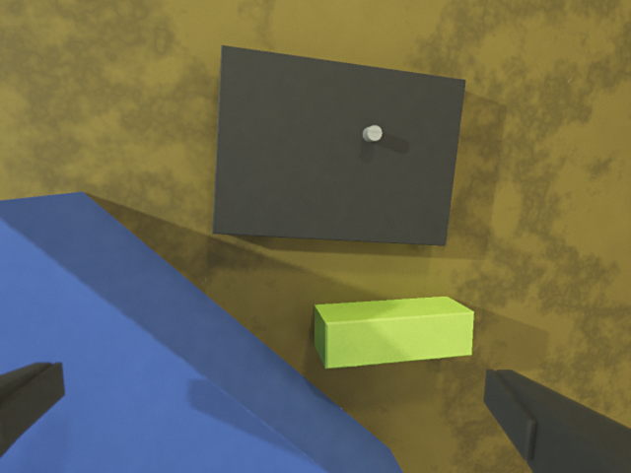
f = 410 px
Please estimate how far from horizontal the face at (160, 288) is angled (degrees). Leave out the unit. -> 90
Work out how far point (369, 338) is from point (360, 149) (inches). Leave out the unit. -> 3
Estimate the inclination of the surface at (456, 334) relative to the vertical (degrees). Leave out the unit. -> 90
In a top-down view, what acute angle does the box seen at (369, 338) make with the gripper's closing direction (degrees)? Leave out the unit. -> 1
